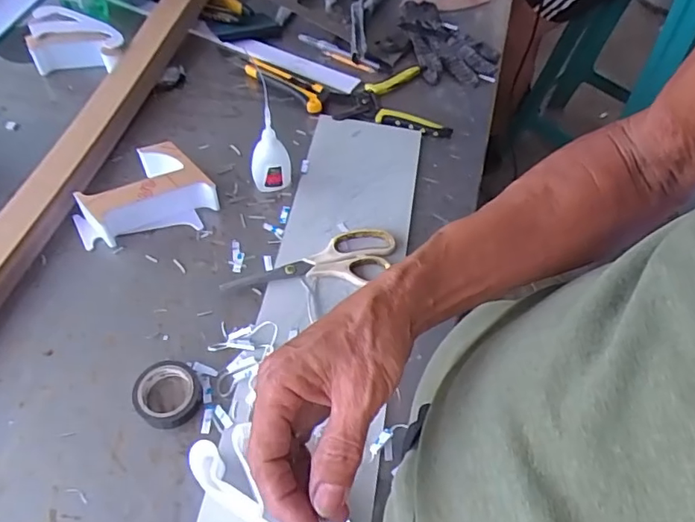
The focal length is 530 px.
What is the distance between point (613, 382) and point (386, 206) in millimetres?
413

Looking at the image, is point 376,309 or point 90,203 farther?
point 90,203

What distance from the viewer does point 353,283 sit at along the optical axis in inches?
22.22

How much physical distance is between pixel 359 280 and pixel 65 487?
1.052ft

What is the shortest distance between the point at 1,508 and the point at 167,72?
0.546 meters

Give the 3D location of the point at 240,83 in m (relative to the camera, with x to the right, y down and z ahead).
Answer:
(-0.148, -0.245, 0.739)

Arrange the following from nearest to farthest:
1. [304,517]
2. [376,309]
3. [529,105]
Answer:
[304,517], [376,309], [529,105]

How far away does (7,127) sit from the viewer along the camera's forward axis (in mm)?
660

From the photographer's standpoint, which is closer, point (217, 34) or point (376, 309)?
point (376, 309)

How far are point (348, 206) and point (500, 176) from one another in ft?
3.886

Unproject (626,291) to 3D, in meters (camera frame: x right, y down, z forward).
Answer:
(0.149, 0.017, 0.286)

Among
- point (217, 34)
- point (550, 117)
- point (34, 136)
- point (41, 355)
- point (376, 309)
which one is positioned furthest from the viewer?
point (550, 117)

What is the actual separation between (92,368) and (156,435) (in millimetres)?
94

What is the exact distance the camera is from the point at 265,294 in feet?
1.810

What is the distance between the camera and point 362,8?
2.690ft

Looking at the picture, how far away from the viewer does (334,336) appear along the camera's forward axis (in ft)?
0.943

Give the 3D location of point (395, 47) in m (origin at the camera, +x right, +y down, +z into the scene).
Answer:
(0.073, -0.323, 0.807)

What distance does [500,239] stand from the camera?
34.3 cm

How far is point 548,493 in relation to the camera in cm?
24.0

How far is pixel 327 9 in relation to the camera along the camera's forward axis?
0.850 metres

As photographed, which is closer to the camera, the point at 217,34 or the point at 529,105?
the point at 217,34

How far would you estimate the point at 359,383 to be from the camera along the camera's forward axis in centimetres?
27.6

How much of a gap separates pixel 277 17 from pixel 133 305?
1.661 feet
